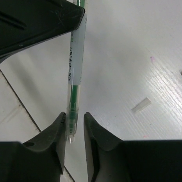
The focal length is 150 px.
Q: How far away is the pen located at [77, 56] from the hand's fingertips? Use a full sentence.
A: Distance from the claw tips to the pen located at [77, 56] is estimated at 0.065 metres.
